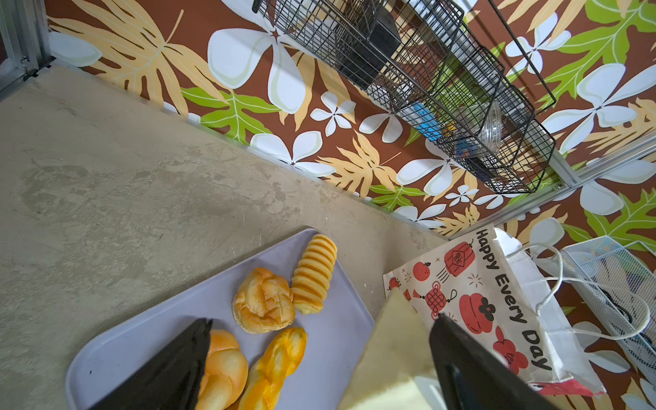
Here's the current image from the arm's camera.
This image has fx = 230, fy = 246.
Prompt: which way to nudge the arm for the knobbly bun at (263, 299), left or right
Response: left

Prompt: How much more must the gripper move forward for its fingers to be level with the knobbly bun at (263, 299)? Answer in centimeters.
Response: about 16.7 cm

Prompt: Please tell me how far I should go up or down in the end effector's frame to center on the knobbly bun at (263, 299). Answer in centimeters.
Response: down 17.2 cm

